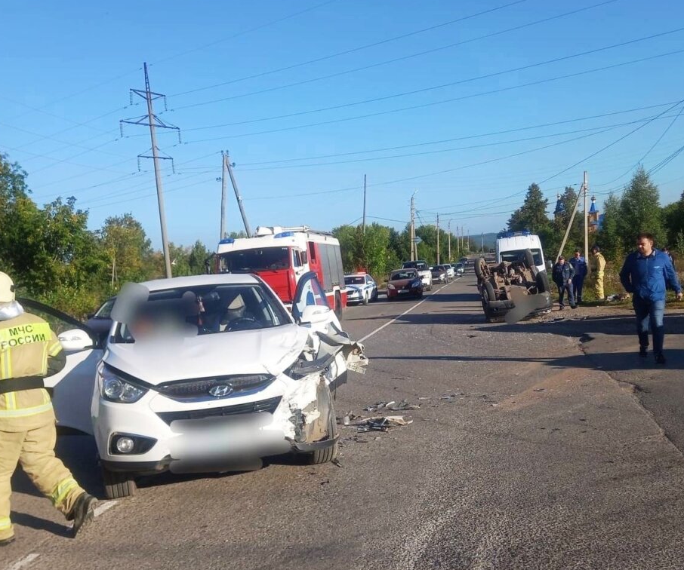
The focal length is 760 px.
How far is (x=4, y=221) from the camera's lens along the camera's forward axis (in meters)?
29.5

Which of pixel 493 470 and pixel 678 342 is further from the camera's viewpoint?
pixel 678 342

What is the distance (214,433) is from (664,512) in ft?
10.3

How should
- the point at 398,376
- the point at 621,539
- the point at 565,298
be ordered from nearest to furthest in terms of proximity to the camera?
the point at 621,539, the point at 398,376, the point at 565,298

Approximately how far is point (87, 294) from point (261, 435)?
2442 centimetres

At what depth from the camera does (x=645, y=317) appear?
37.2ft

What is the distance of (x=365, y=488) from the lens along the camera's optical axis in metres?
5.92

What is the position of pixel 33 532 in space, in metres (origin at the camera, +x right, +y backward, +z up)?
(-2.20, -5.44, -1.77)

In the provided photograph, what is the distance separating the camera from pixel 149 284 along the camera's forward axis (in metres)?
7.71

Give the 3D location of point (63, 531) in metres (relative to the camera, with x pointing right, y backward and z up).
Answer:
(-1.98, -5.43, -1.75)

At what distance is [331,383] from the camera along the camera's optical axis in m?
7.03

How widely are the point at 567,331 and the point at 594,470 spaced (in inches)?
442

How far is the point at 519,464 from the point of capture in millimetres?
6368

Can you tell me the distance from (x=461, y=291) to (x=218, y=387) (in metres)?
38.1

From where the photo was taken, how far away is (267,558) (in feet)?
15.2

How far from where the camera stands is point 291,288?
2012 centimetres

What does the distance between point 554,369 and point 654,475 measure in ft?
18.8

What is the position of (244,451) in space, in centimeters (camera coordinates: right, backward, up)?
(-71, -556, -122)

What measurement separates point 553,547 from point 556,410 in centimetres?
413

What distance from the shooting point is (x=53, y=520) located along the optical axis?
5.69 metres

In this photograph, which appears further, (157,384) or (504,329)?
(504,329)

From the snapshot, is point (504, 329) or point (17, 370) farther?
point (504, 329)

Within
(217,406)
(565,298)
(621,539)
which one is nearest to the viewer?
(621,539)
